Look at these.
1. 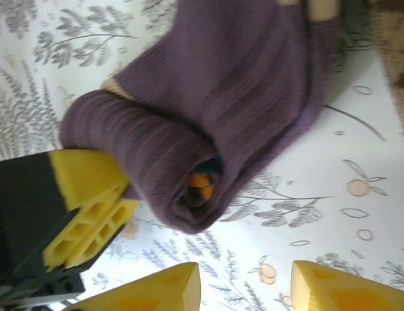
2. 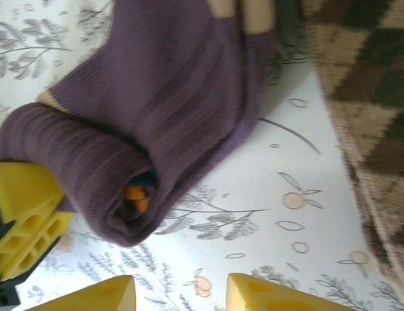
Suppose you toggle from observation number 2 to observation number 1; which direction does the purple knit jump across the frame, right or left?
right
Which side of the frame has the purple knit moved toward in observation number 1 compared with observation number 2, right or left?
right
